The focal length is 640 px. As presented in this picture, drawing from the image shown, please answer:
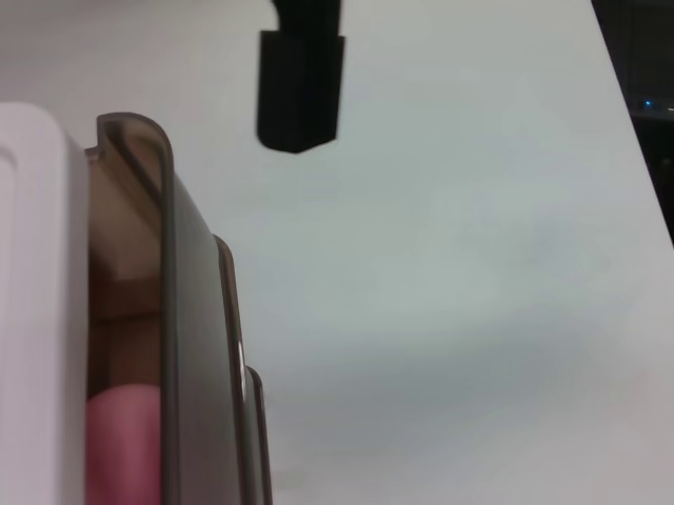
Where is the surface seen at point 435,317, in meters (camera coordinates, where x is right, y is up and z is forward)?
(0.067, -0.039, 0.437)

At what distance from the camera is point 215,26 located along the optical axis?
1.742 feet

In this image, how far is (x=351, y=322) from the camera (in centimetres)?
43.7

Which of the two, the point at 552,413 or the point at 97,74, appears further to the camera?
the point at 97,74

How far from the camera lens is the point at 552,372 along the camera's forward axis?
0.419m

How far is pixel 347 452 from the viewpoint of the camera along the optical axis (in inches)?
15.94

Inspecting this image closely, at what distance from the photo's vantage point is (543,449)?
1.314 feet

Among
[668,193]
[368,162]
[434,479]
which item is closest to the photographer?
[434,479]

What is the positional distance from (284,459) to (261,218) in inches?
6.67

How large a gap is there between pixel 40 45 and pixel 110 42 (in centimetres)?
5.7

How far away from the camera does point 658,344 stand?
426 millimetres

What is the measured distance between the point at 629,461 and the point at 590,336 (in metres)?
0.080

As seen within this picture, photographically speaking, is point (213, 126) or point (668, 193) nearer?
point (213, 126)

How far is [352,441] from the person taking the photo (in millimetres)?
408

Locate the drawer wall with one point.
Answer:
(195, 348)

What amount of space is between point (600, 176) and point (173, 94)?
331 millimetres

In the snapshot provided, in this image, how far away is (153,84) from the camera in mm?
513

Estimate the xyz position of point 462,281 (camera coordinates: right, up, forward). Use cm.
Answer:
(8.8, -1.5, 44.7)
